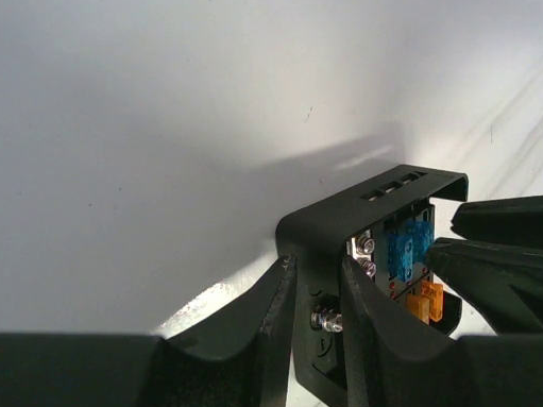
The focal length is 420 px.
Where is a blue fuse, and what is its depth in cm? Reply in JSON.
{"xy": [401, 248], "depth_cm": 16.6}
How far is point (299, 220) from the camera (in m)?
0.15
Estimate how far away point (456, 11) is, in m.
0.21
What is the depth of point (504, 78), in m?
0.26
